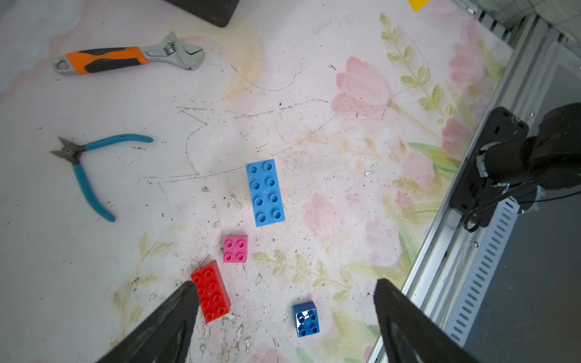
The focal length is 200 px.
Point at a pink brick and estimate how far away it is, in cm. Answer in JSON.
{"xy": [235, 248], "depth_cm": 28.0}
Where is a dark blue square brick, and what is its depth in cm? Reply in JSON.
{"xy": [306, 319], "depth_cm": 28.5}
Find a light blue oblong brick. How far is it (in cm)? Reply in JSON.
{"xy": [265, 191], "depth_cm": 21.6}
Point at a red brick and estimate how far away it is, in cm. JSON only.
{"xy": [210, 290], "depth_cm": 27.3}
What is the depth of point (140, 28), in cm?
30.7
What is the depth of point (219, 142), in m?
0.31
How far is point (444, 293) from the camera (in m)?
0.33
